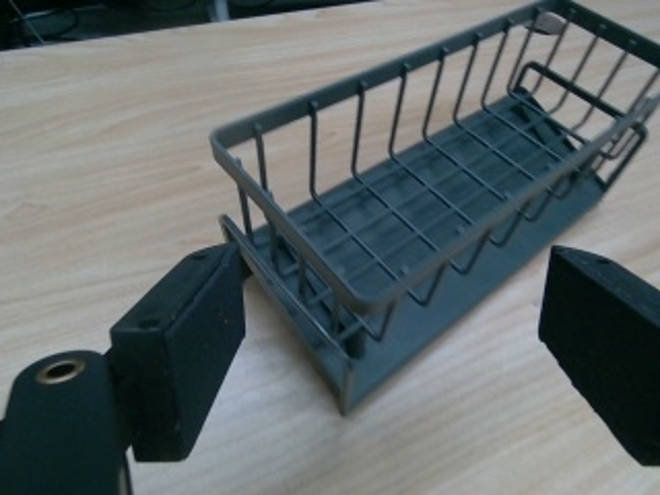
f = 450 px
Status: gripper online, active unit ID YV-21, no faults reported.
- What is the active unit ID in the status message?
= The active unit ID is YV-21.
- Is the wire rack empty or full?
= The wire rack looks empty.
- please estimate depth for the point at (227,205)
Measure in inches.
= 11.0
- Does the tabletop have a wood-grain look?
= Yes, the tabletop has a light wood-grain pattern.
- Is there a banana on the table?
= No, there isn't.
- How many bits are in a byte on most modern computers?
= Eight bits.
- Give the 3D distance separating the point at (613,238) and the basket at (450,194). Measure in inches.
= 4.5
